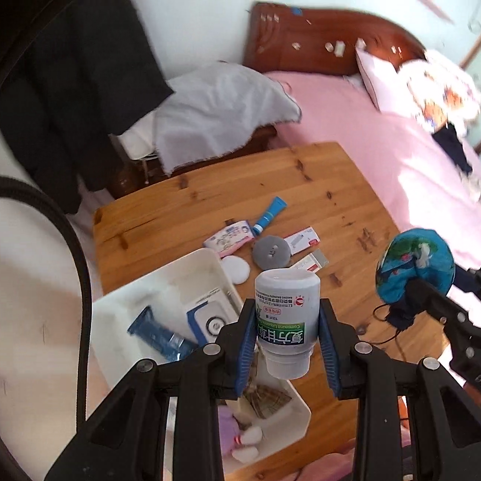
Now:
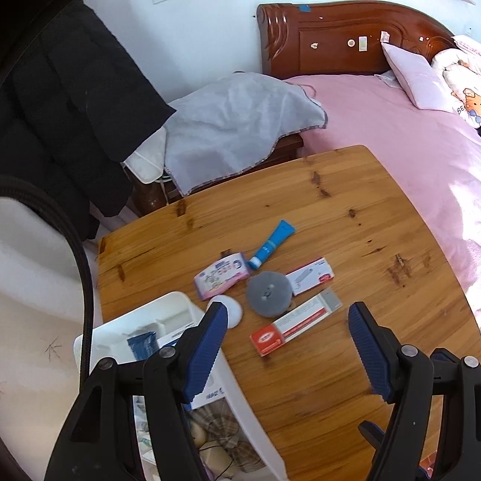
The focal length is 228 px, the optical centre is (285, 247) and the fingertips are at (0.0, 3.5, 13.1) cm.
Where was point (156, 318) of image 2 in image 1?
[168, 281]
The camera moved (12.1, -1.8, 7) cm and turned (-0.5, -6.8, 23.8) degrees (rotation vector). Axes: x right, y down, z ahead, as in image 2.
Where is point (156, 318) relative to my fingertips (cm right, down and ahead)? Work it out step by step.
Same point in image 1: (168, 281)
Lens distortion: too large to triangulate
Estimated depth ≈ 28.2 cm
Right of the camera ≈ -18.9 cm
Down from the camera ≈ 10.3 cm
Offset = (right, down, depth) - fingertips = (-18.9, 10.3, 28.2) - (0.0, 3.5, 13.1) = (-18.9, 6.8, 15.1) cm
If I closed now, would that point be between the fingertips? no
